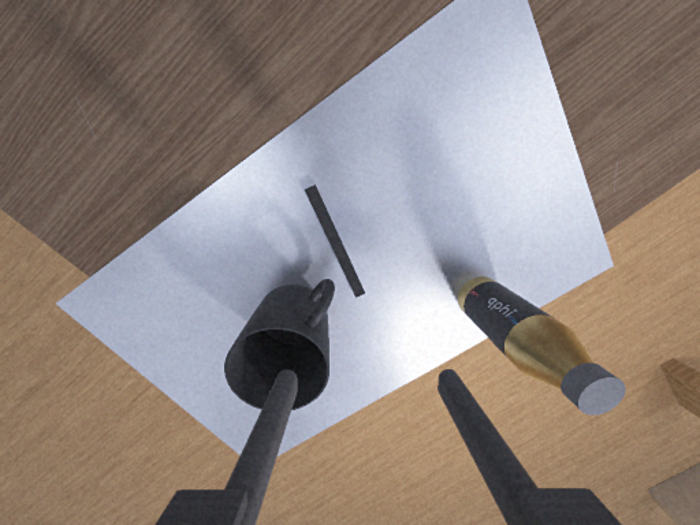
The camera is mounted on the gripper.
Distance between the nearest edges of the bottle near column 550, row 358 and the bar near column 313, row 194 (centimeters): 10.8
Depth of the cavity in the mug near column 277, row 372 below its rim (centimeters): 8.5
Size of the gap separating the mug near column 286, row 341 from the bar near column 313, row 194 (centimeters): 2.2
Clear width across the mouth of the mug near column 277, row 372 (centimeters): 7.9
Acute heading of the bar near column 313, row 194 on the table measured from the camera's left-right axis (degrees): 66
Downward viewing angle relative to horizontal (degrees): 71
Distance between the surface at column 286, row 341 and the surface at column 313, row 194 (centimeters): 16.7
